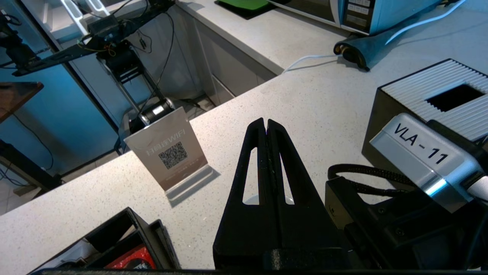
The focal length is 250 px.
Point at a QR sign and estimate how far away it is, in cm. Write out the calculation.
Location: (173, 156)
Opposite edges: (163, 162), (184, 149)
Span in the image = √((184 − 163)² + (162 − 149)²) = 25 px
Actual span ≈ 4.3 cm
Distance = focal length × actual span / span in the image = 250 × 4.3 / 25 = 43.0 cm
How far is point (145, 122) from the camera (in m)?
1.242
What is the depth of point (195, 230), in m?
0.422
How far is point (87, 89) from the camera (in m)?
1.445
